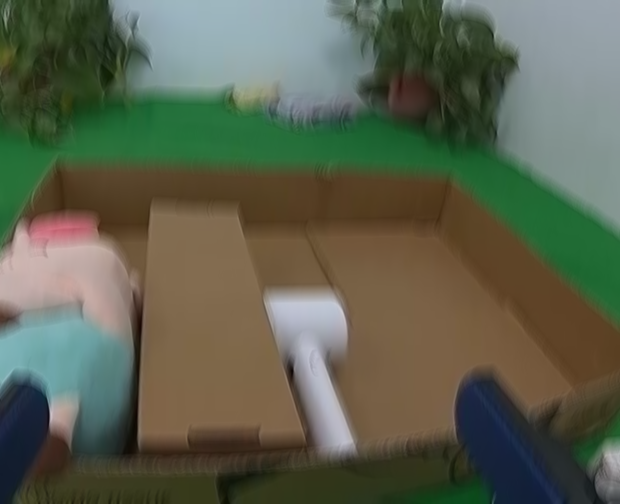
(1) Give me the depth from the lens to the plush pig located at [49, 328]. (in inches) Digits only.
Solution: 8.4
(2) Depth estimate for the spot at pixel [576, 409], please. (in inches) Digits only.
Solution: 10.7
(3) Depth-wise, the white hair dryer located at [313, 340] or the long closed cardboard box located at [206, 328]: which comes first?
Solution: long closed cardboard box
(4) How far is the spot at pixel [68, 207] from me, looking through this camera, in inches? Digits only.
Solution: 18.2
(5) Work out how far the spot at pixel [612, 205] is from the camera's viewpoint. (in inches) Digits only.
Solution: 31.4
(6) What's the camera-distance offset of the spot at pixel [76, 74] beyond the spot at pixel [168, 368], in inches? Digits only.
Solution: 22.6
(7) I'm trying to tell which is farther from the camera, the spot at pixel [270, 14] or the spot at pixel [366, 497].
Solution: spot at pixel [270, 14]
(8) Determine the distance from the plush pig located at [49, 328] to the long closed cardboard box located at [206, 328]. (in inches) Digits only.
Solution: 3.7
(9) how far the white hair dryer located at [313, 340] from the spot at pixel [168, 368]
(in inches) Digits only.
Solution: 4.3
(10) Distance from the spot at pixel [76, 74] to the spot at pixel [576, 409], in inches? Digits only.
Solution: 36.5
